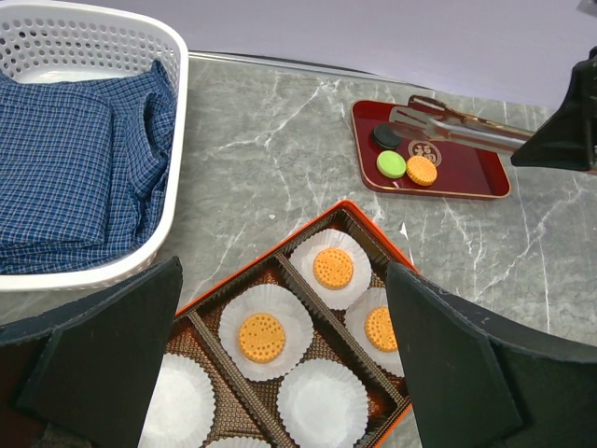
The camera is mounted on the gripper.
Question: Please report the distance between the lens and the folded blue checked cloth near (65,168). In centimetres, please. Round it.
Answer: 37cm.

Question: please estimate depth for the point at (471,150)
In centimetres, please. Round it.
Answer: I'd say 59cm.

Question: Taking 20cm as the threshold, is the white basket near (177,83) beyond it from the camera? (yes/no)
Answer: yes

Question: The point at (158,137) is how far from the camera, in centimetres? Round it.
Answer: The camera is 41cm from the point at (158,137).

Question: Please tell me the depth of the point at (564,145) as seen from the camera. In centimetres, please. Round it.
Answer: It's roughly 37cm from the lens.

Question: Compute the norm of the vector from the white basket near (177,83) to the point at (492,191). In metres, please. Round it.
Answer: Straight line: 0.47m.

